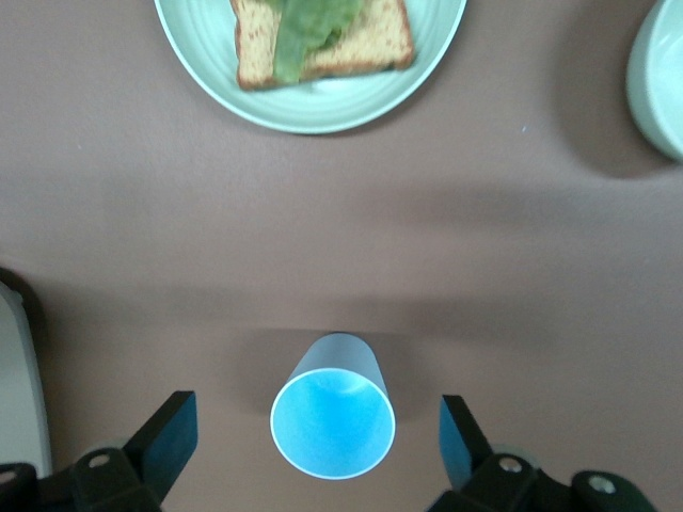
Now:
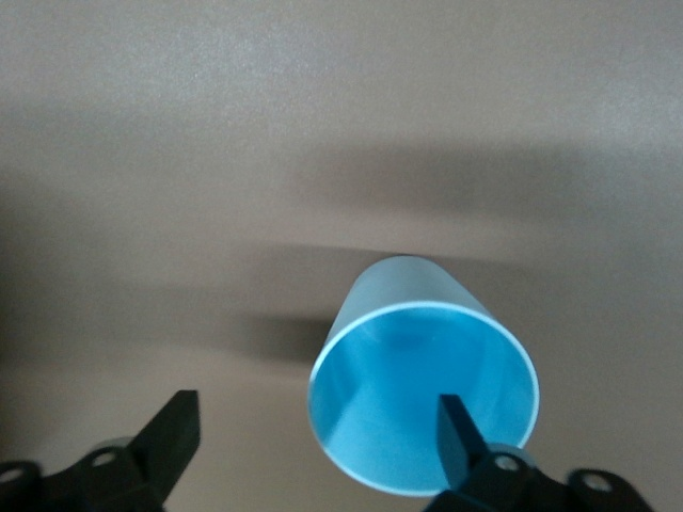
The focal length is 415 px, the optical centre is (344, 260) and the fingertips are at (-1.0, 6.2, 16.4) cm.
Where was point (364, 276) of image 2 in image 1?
[311, 348]
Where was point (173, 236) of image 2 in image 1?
[189, 323]
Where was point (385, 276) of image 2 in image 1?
[326, 346]
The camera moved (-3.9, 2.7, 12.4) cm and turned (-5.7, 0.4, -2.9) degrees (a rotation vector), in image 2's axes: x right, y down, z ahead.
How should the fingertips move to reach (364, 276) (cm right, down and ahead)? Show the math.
Same point in image 1: (311, 348)
Lens distortion: small
Corrected for the turn = (311, 348) rotated by (5.7, -0.4, 2.9) degrees = (305, 304)
Shift in x = 305 - 364 = -59 px
Pixels from centre = 305 - 344 = -39 px
Depth = (focal length × move right - pixels from centre × move ahead) / shift = (415 × (-3.9) - (-39) × 12.4) / (-59) = (-1618.5 - (-483.6)) / (-59) = -1134.9 / (-59) = 19.2 cm
Right of the camera = (x - centre x) × depth / focal length = (364 - 344) × 19.2 / 415 = 0.9 cm
Down from the camera = (y - centre y) × depth / focal length = (276 - 260) × 19.2 / 415 = 0.7 cm
Offset = (right, down, depth) - fingertips = (0.9, 0.7, 19.2) - (-1.0, 6.2, 16.4) = (1.9, -5.5, 2.8) cm
Would closing now pinch that exact spot? no
